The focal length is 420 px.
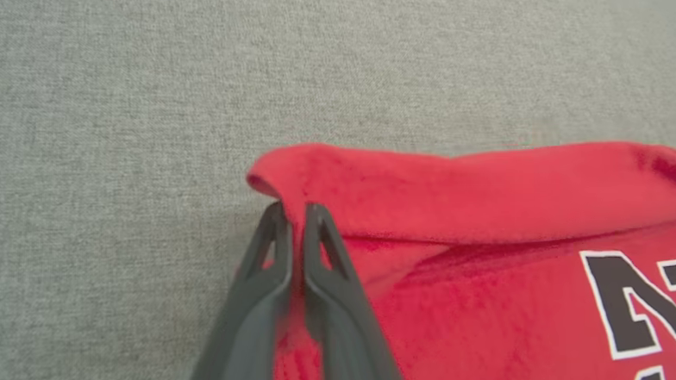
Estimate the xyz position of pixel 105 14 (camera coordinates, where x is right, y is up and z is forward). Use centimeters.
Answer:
(-9.6, 7.4, 16.3)

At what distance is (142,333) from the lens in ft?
0.398

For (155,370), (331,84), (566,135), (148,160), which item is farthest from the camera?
(566,135)

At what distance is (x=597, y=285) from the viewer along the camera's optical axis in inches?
7.63

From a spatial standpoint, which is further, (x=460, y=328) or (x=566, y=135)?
(x=566, y=135)

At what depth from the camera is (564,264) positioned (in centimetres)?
19.1

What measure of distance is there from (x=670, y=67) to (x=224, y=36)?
0.311 meters

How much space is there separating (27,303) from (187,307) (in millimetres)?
47

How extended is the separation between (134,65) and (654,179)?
246 millimetres

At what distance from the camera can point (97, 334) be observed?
0.116 meters

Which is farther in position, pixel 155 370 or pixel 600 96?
pixel 600 96

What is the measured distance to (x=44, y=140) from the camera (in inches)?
5.23

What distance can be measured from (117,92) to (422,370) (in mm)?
150

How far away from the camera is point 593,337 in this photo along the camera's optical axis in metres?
0.181

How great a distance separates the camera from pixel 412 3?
238 mm

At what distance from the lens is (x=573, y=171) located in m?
0.195

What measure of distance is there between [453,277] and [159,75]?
139 millimetres

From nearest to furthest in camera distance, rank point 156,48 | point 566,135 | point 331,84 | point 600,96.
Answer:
point 156,48 → point 331,84 → point 566,135 → point 600,96

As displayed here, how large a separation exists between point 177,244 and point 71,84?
7.4 centimetres

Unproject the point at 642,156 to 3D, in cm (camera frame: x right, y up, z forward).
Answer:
(14.6, 1.6, 21.7)

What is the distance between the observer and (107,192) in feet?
0.438

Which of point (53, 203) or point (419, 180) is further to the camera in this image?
point (419, 180)

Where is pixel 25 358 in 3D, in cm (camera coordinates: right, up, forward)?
(-8.9, -4.8, 10.7)
